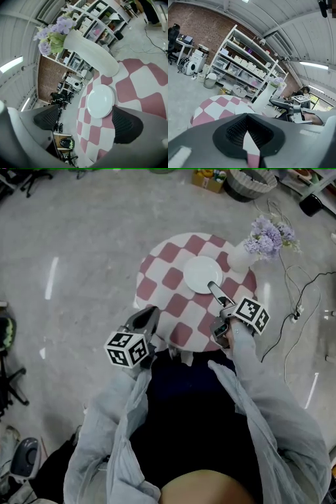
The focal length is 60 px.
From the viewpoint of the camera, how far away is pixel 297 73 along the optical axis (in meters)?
3.939

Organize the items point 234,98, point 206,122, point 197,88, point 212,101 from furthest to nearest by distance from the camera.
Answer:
point 197,88
point 234,98
point 212,101
point 206,122

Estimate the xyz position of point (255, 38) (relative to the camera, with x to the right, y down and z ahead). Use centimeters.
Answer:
(16.5, -196.5, 226.3)

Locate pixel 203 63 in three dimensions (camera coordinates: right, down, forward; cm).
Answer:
(-171.0, -74.9, 168.0)

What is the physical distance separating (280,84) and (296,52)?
2.730 m

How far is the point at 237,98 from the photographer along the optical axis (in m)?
0.471

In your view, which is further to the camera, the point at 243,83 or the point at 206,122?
the point at 243,83

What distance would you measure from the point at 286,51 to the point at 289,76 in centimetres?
220.5

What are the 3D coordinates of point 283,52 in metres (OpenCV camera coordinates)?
(1.483, -1.450, 2.462)

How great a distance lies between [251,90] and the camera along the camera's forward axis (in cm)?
210.1

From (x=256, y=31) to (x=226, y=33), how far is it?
3.979 ft

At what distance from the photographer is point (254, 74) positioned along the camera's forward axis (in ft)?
8.658

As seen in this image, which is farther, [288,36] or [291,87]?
[291,87]

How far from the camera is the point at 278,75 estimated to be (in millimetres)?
3253

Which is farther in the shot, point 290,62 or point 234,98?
point 290,62

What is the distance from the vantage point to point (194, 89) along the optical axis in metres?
1.010

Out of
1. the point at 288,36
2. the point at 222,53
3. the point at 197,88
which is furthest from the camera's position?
the point at 288,36

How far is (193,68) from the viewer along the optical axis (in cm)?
123.4

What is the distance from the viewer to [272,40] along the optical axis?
2117mm

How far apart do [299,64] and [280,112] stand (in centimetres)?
299.4

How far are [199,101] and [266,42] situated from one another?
10.305ft

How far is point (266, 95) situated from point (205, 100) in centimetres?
38.2

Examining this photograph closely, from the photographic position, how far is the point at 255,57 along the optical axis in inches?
99.95
